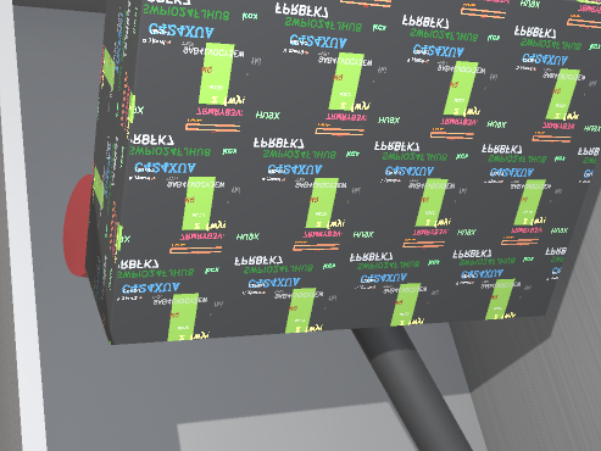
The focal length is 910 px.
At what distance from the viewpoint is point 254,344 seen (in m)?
0.536

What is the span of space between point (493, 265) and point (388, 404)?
0.151 m

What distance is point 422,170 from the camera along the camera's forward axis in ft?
1.278

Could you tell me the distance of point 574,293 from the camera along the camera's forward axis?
47.8 cm

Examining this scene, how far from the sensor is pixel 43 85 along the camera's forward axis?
57.7cm

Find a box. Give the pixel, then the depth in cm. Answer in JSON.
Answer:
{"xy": [338, 135], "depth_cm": 36.6}

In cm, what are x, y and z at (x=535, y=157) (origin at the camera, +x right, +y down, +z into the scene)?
(10.7, -3.1, 40.9)

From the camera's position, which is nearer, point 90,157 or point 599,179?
point 599,179

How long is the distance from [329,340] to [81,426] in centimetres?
15.7

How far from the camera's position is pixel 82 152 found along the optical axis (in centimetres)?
56.2

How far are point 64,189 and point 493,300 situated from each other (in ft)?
0.866

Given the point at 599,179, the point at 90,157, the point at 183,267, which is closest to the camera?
the point at 183,267

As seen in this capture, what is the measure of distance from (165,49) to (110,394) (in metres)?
0.234

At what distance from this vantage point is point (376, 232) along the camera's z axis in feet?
1.300

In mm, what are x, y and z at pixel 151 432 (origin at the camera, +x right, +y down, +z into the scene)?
(-80, 111, 489)

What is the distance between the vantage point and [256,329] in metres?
0.398

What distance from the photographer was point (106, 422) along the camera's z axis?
48.4 cm
